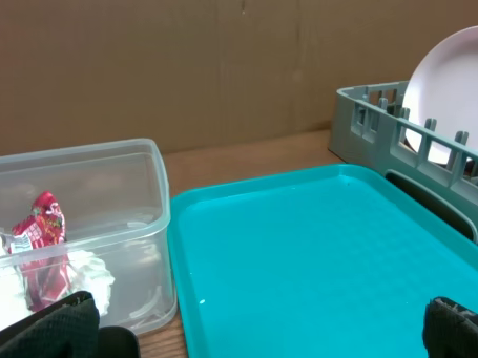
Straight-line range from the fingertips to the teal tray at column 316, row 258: 0.28 m.
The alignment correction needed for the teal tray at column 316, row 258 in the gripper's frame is 0.06 m to the right and 0.15 m down.
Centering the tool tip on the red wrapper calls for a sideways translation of 0.22 m to the left.
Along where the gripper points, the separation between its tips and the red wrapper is 0.21 m.
